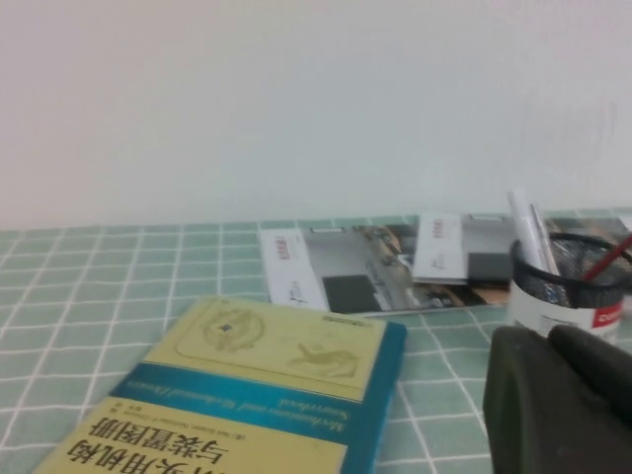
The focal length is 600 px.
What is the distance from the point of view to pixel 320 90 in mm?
720

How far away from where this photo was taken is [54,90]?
702 mm

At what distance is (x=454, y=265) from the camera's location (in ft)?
2.131

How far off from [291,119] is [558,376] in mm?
669

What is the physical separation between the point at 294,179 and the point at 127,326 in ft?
0.967

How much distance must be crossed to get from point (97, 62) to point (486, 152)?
0.484 meters

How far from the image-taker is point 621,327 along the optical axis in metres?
0.562

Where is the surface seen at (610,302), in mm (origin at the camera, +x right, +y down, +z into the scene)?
(218, 42, 438)

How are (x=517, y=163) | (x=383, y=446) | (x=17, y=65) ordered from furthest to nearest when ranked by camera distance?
(x=517, y=163) → (x=17, y=65) → (x=383, y=446)

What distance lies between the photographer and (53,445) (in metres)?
0.426

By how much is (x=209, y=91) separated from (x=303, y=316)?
1.055 feet

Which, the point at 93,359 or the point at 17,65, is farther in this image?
the point at 17,65

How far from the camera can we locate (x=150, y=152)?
741 mm

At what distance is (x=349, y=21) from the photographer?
2.256 ft

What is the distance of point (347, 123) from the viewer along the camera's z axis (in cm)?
74.0

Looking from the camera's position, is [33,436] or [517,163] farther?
[517,163]

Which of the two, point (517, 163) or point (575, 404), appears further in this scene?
point (517, 163)

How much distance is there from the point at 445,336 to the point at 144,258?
36.8 cm

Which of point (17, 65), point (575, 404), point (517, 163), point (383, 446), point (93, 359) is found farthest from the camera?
point (517, 163)

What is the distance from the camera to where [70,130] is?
723 millimetres

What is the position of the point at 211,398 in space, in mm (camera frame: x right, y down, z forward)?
(-70, 111, 433)

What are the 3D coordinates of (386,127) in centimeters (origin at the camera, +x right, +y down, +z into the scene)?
(9.6, -14.6, 74.6)

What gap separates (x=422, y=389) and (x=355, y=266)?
0.226m
